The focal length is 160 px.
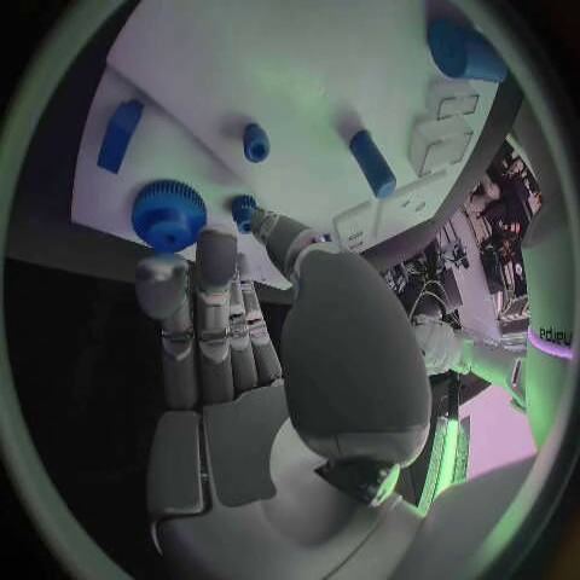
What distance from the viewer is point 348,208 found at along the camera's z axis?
17.4 centimetres

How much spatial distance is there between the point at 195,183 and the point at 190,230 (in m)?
0.030

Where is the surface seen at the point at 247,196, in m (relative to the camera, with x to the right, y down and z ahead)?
(-0.030, -0.060, 0.120)

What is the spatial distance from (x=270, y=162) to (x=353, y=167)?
6.9 centimetres

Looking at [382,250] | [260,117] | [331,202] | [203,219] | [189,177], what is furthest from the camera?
[382,250]

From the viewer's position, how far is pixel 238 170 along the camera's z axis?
9.0cm

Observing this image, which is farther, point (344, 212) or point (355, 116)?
point (344, 212)

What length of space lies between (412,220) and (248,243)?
0.291 metres

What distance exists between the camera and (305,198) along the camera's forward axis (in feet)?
0.453

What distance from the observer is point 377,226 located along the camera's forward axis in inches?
8.79

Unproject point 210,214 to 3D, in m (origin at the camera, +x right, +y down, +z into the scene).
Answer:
(-0.064, -0.052, 0.126)

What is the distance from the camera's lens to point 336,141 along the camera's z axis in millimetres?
88

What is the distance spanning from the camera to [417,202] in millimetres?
180

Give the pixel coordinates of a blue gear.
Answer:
(168, 214)

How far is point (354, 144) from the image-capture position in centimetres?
8.5

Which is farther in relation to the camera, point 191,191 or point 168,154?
point 191,191

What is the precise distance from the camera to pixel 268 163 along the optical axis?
0.305 ft
